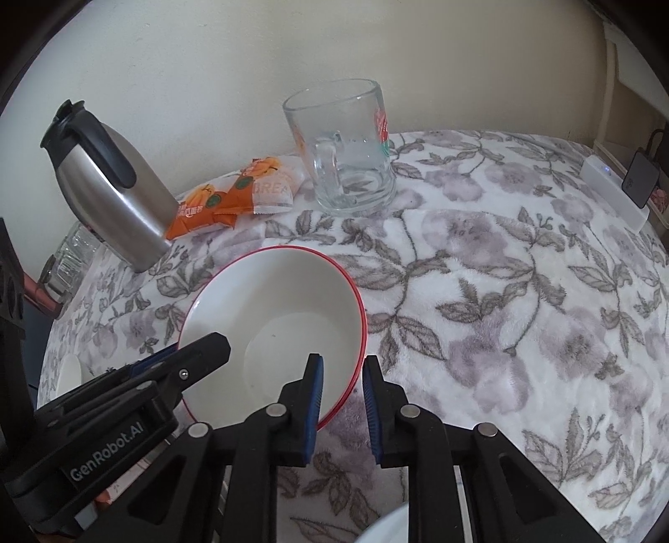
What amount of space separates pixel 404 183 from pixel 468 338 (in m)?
0.169

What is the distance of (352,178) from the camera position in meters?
0.192

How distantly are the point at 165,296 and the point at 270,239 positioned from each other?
14.0 cm

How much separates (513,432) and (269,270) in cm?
18.9

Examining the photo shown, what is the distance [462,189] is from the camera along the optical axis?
0.219m

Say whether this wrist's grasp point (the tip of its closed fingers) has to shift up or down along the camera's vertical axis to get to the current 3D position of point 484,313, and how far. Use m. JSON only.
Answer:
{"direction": "up", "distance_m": 0.024}

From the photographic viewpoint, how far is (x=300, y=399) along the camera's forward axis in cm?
8.5

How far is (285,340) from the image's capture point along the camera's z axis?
179 millimetres

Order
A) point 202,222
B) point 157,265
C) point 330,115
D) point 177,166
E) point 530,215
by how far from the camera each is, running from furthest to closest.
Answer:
point 177,166
point 157,265
point 202,222
point 530,215
point 330,115

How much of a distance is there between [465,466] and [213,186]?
0.338m

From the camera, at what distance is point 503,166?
227 mm

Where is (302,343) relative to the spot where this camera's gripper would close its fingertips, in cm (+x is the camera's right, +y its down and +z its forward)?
(-2.7, -0.3, 4.6)

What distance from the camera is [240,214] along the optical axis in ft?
0.885

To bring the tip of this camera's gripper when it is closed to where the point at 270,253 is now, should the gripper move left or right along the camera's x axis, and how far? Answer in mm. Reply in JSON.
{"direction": "left", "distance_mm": 43}

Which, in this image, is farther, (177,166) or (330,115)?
(177,166)

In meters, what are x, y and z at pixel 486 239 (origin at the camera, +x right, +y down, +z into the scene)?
(0.122, -0.046, 0.185)

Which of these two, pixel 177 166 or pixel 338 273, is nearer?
pixel 338 273

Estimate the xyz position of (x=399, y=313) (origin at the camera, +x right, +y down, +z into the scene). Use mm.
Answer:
(41, 14, 175)

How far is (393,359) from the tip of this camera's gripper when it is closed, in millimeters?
47

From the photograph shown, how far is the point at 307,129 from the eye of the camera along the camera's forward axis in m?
0.160

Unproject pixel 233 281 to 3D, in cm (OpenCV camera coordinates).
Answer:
(-6.9, -0.9, 15.9)

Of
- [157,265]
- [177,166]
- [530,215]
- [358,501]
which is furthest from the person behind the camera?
[177,166]

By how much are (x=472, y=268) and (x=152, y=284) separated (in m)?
0.340

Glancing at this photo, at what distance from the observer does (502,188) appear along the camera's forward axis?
210 mm

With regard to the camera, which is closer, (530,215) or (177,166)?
(530,215)

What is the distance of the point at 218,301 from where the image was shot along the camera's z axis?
0.158 metres

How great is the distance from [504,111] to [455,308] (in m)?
0.362
